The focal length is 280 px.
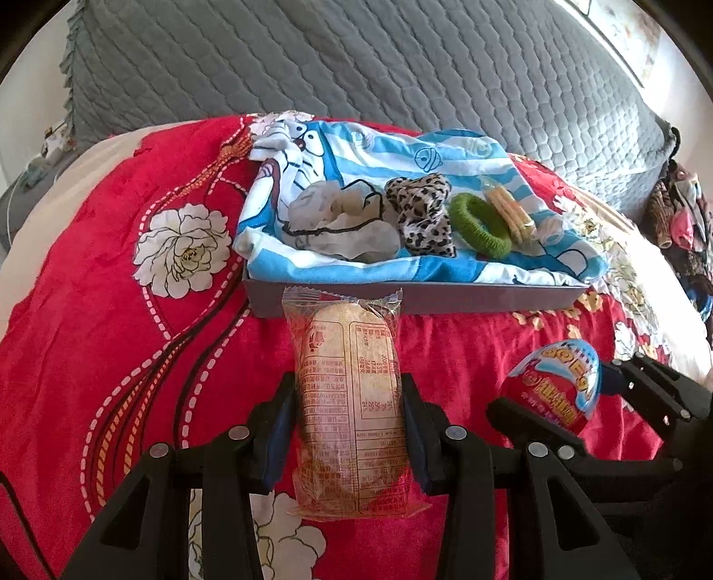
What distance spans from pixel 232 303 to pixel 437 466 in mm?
163

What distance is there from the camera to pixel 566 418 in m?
0.088

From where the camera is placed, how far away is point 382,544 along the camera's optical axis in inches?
3.88

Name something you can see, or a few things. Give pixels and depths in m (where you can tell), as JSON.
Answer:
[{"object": "leopard-print scrunchie", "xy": [422, 213], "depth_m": 0.151}, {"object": "snack packet", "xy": [351, 403], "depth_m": 0.092}, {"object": "grey quilted headboard", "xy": [355, 62]}, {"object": "red bedspread", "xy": [107, 349]}, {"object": "green hair ring", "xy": [478, 225]}, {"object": "shallow grey tray", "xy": [444, 301], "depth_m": 0.184}]

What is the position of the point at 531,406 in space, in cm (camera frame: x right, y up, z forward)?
(8.0, -5.1, 10.0)

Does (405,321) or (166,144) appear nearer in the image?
(405,321)

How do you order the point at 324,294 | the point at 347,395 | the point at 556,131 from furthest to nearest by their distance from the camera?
1. the point at 556,131
2. the point at 324,294
3. the point at 347,395

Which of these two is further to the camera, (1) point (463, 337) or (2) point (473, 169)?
(2) point (473, 169)

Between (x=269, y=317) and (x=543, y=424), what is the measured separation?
165mm

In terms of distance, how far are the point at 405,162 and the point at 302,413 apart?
310 millimetres

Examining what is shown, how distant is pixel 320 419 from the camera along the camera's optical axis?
0.285ft

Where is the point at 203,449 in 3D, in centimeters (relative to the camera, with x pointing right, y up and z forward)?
(-4.8, -4.9, 6.7)

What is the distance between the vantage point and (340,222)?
169mm

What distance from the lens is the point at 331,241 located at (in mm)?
161

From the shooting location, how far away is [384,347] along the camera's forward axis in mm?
109

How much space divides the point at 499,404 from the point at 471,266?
3.73 inches

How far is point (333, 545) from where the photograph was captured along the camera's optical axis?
0.097m

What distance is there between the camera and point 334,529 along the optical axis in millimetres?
103
